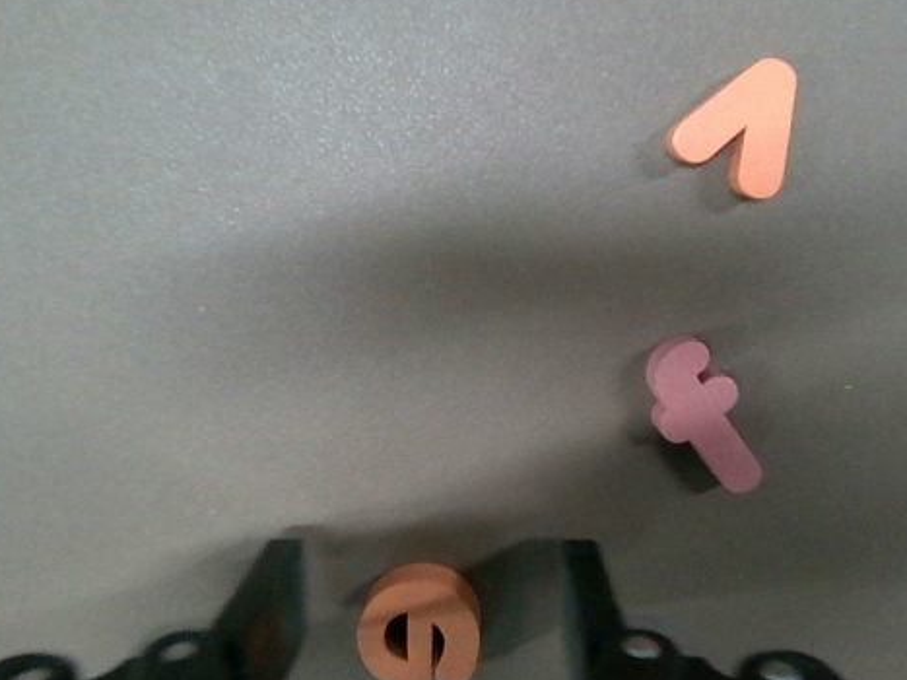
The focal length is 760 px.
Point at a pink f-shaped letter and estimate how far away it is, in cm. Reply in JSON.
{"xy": [705, 418], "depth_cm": 14.8}
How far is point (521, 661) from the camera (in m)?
0.163
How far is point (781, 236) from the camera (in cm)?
15.0
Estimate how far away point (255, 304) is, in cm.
15.2
